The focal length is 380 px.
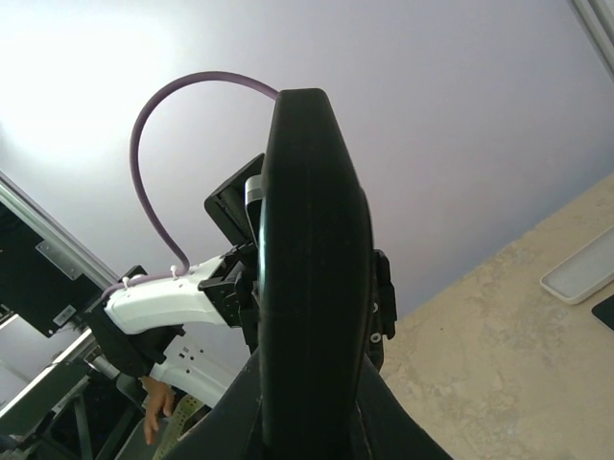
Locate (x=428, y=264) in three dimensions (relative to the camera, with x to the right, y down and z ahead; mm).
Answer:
(255, 76, 791)

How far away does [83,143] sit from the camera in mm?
732

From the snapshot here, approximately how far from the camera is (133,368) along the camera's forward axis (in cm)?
48.7

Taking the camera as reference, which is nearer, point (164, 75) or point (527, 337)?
point (527, 337)

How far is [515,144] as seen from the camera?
0.702 meters

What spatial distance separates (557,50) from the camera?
64.4 cm

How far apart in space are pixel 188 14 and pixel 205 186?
30.5 cm

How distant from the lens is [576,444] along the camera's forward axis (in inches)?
15.64

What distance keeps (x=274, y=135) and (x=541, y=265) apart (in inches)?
26.93

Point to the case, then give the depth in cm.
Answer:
(583, 268), 54.7 cm

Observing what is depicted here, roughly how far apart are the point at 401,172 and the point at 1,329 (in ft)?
13.863

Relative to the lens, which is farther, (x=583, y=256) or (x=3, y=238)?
(x=3, y=238)

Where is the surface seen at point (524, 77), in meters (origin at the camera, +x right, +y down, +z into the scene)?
(0.386, -0.269, 0.661)

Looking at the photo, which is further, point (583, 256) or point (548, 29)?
point (548, 29)

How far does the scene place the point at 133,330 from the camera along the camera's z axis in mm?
465

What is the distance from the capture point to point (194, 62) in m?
0.671

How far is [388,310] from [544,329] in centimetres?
39.5

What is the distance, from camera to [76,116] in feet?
2.342
